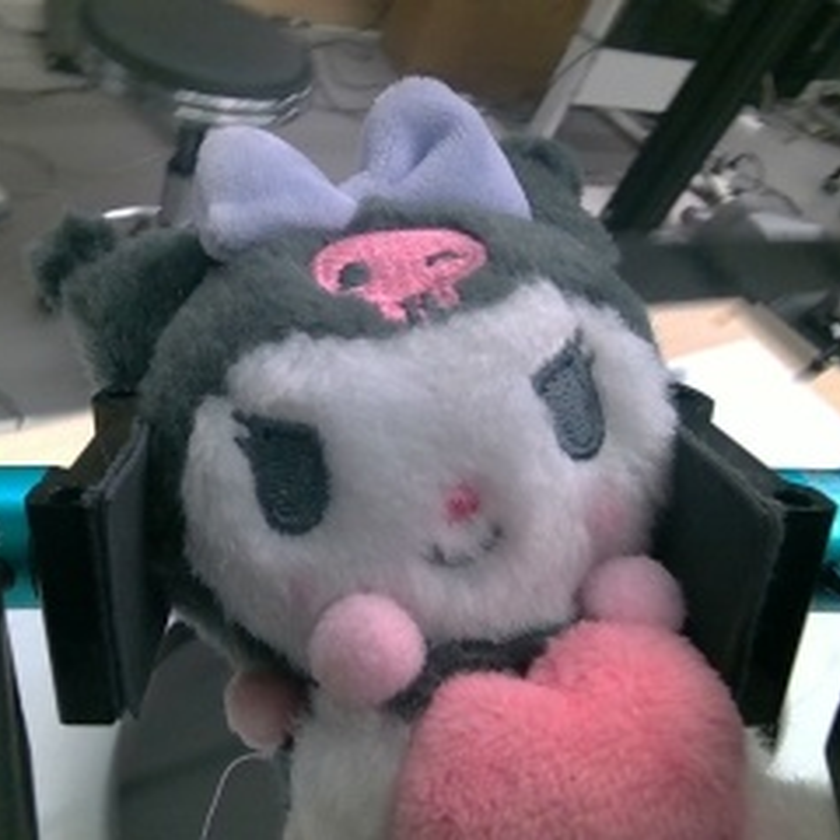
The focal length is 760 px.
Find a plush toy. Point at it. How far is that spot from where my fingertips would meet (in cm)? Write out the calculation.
Where the fingertips would meet: at (390, 470), depth ~ 11.4 cm
Plush toy: at (379, 344), depth ~ 8.2 cm
Forward = object depth - fingertip depth = 8.2 - 11.4 = -3.2 cm
Right of the fingertips ~ -0.4 cm
Down from the fingertips ~ -1.6 cm
Distance = sqrt(forward**2 + right**2 + down**2) = sqrt((-3.2)**2 + (-0.4)**2 + (-1.6)**2) = 3.6 cm
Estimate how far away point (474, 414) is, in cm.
7.8
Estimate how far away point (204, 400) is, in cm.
8.6
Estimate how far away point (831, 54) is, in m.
3.640
